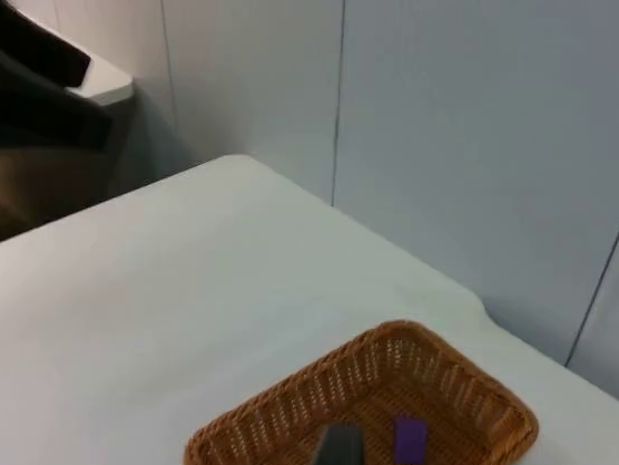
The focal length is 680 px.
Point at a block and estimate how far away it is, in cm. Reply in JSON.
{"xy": [409, 441], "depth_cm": 65.6}
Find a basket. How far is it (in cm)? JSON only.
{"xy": [263, 428], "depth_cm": 64.5}
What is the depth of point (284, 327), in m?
0.810
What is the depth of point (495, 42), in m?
0.713
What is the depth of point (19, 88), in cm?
32.3
